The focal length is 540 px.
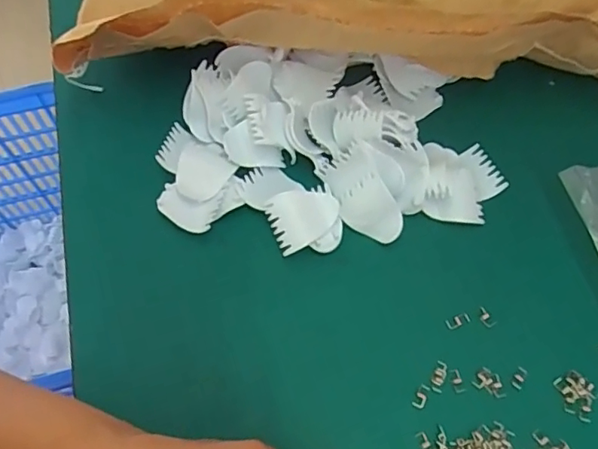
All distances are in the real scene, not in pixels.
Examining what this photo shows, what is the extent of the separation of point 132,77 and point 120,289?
16.2cm

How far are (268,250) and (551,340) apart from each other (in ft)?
0.621

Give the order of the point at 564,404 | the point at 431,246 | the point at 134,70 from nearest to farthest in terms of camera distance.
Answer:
the point at 564,404, the point at 431,246, the point at 134,70

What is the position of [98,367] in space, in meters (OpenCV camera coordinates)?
(-0.123, 0.087, 0.330)

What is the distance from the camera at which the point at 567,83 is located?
43.6 centimetres

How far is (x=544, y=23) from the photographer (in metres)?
0.346

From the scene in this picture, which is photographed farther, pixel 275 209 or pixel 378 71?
pixel 378 71

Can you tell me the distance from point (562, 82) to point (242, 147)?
267mm

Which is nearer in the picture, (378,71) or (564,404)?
(564,404)

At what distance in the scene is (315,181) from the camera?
37.9 cm

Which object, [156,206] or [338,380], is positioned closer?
[338,380]

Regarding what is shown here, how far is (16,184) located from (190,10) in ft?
2.536

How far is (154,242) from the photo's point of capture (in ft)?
1.163

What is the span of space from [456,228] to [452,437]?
0.447 ft

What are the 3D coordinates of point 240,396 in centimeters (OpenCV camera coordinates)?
(-3.5, 10.3, 32.4)

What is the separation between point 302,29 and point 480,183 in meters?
0.164

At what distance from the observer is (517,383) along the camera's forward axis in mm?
326

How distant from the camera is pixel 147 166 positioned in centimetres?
36.7

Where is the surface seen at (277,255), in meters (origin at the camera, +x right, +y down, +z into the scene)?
(-0.014, 0.020, 0.353)

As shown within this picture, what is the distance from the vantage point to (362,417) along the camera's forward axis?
31.8cm

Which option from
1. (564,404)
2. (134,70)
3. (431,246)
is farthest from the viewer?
(134,70)

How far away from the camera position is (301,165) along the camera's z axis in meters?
0.384

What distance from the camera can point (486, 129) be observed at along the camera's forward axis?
43.0 centimetres
